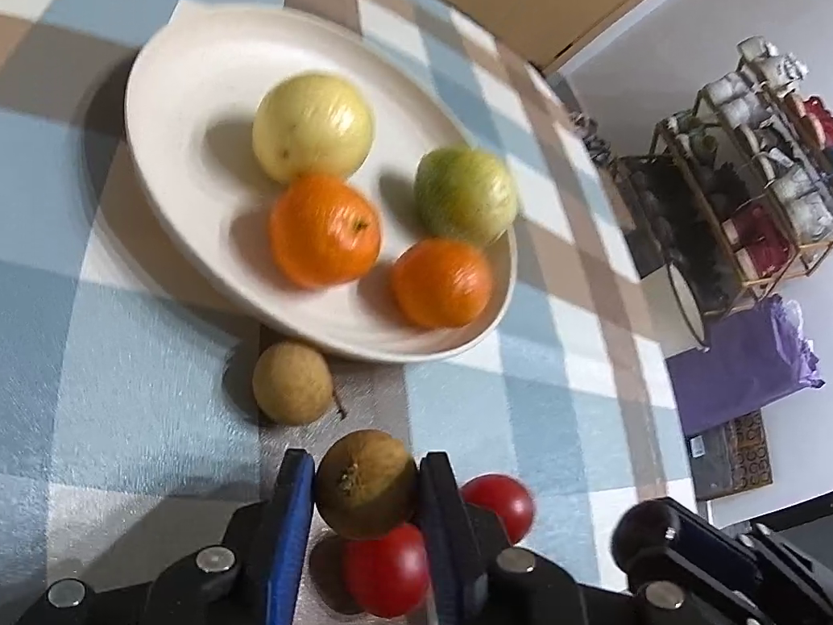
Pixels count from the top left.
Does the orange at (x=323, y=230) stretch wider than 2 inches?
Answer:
No
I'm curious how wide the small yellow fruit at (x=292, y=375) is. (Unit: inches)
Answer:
1.0 inches
